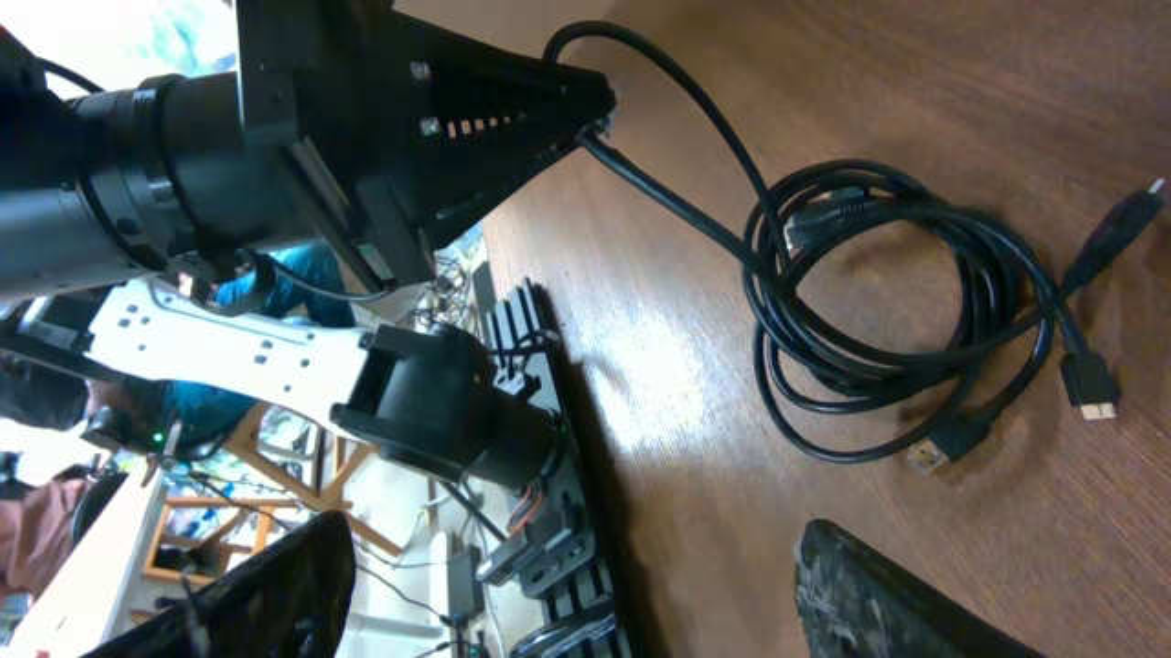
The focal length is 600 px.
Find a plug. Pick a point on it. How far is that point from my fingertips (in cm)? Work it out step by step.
Where the fingertips would meet: at (579, 546), depth ≈ 9.5 cm
Plug: at (1091, 392), depth ≈ 24.2 cm
Forward = object depth − fingertip depth = 24.2 − 9.5 = 14.7 cm
Right of the fingertips ≈ 21.1 cm
Down from the fingertips ≈ -0.8 cm
Distance = √(forward² + right² + down²) = √(14.7² + 21.1² + (-0.8)²) = 25.7 cm
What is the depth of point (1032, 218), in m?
0.297
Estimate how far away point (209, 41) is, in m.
2.317
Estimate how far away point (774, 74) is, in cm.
48.8
